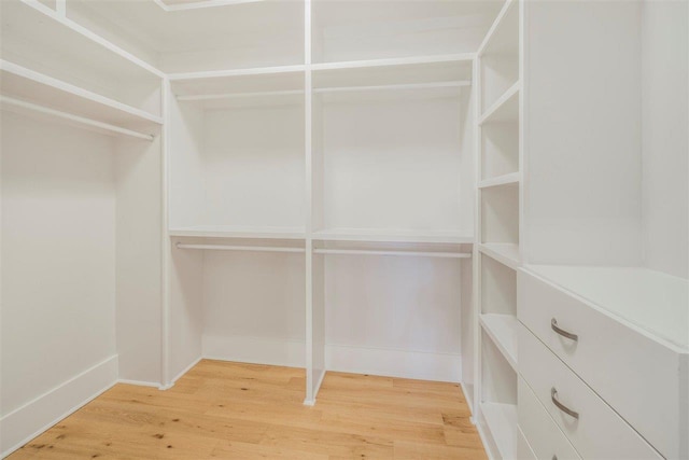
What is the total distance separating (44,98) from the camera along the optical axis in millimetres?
1422

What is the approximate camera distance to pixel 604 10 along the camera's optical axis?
1.02 m

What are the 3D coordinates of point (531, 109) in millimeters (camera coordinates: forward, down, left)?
(1068, -426, -660)

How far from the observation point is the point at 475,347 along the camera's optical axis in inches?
64.6

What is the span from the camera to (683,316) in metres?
0.62

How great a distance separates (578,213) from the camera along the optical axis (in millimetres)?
1053

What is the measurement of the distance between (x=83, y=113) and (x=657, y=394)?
2467mm

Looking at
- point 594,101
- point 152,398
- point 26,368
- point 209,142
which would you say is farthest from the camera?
point 209,142

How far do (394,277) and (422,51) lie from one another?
4.93 ft

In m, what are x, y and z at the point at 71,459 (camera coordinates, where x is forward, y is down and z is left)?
(1.37, 1.04, 1.24)

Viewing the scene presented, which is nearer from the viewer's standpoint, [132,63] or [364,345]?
[132,63]

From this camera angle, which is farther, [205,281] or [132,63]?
[205,281]

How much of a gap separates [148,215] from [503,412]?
2310 millimetres

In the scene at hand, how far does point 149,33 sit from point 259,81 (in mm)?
884

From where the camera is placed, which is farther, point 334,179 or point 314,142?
point 334,179

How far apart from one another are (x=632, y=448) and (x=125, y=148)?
2528 millimetres

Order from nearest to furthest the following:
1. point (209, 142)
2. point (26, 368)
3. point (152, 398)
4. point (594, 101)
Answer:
point (594, 101)
point (26, 368)
point (152, 398)
point (209, 142)

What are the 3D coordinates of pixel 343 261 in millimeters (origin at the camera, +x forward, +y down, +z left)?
(2129, 220, 4)

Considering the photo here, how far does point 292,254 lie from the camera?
2180 millimetres

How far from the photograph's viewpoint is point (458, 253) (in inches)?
69.1

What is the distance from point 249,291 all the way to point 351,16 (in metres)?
1.99

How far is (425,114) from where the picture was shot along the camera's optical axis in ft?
6.57

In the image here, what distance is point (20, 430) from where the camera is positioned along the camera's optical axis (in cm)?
145
